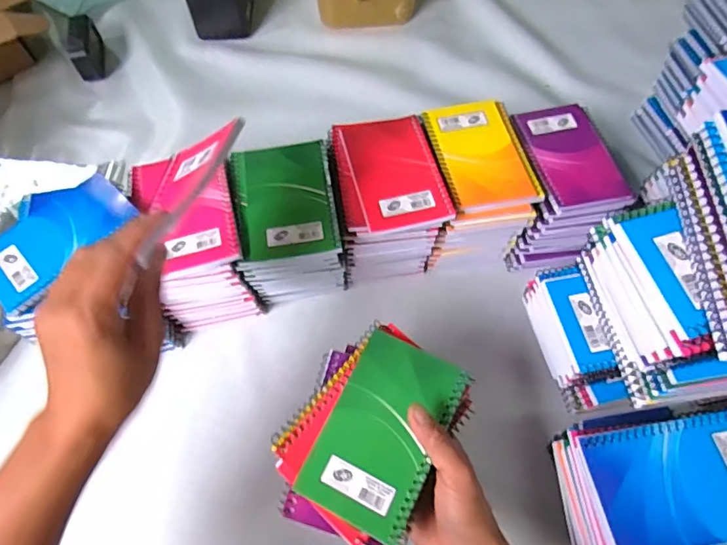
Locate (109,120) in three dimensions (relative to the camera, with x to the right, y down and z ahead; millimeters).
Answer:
(-350, -208, 689)

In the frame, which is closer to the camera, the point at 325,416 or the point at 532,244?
the point at 325,416

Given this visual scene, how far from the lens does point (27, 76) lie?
706 millimetres

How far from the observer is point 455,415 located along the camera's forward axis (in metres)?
0.367

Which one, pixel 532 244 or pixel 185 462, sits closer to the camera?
pixel 185 462

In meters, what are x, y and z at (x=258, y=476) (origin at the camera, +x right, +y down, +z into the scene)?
(-0.099, 0.193, 0.474)

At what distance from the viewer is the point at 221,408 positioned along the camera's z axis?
49.3cm

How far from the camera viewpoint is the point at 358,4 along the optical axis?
0.708m

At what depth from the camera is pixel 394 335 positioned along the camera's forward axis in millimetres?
400

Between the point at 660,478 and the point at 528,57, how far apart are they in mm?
585

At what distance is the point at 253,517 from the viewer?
460 mm

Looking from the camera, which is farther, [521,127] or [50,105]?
[50,105]

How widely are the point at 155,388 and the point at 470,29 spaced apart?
65.2cm

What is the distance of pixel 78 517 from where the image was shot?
1.395ft

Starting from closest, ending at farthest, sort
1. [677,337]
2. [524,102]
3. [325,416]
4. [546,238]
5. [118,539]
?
[677,337]
[325,416]
[118,539]
[546,238]
[524,102]

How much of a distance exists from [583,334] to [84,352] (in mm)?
357

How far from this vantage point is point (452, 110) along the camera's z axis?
0.529 meters

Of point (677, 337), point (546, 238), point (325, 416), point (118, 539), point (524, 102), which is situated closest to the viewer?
point (677, 337)

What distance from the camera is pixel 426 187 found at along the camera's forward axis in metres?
0.475

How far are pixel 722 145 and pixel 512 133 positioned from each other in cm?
25.1

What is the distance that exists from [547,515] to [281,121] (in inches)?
21.73

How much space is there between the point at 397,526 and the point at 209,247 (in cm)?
27.3

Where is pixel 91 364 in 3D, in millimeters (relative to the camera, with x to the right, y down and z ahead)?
(-149, 50, 275)
